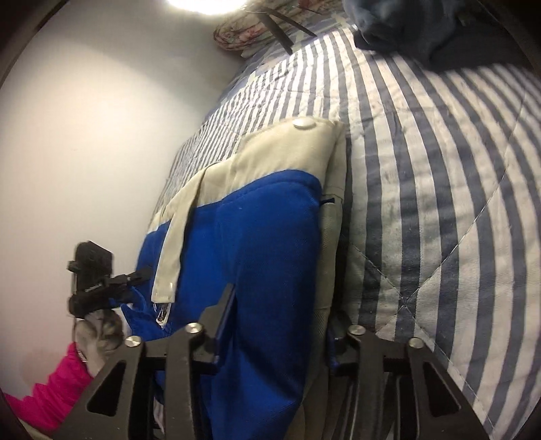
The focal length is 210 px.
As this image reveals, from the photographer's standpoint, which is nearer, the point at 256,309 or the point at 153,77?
the point at 256,309

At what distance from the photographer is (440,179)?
8.5 cm

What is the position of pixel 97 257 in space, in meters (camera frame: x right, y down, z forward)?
(-0.214, 0.028, 0.187)

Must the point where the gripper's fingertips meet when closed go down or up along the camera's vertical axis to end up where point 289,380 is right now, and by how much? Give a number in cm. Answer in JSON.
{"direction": "down", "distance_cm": 2.9}

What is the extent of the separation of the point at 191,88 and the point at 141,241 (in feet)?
2.032

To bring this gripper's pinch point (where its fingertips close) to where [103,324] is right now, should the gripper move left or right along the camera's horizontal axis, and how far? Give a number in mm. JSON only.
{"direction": "left", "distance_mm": 220}

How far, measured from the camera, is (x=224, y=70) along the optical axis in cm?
75.8

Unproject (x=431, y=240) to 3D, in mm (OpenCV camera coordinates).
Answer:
(80, 3, 82)

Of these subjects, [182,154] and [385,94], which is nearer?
[385,94]

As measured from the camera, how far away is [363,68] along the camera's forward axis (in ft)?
0.524

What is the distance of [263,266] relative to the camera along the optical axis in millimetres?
97

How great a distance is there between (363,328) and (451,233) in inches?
2.51

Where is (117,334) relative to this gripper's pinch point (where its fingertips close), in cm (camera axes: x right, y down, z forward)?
(-20.5, 9.6, 6.6)

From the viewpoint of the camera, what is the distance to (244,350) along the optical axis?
0.092 meters

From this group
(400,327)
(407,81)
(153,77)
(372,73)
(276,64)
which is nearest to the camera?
(400,327)

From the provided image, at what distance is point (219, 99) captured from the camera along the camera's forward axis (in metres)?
0.660

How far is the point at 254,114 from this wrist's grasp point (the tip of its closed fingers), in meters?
0.300

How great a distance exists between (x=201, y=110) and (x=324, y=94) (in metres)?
0.665

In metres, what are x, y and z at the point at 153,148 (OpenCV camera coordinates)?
(-0.377, -0.274, 0.545)

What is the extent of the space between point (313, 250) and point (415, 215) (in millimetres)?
61

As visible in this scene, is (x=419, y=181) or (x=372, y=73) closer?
(x=419, y=181)

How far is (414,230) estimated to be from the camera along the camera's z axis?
0.091 m

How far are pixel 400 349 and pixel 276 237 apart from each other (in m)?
0.075

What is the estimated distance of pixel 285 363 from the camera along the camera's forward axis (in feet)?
0.264

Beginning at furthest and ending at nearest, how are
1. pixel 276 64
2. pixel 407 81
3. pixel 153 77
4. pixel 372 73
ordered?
1. pixel 153 77
2. pixel 276 64
3. pixel 372 73
4. pixel 407 81

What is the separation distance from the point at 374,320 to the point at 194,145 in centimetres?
58.6

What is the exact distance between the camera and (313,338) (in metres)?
0.090
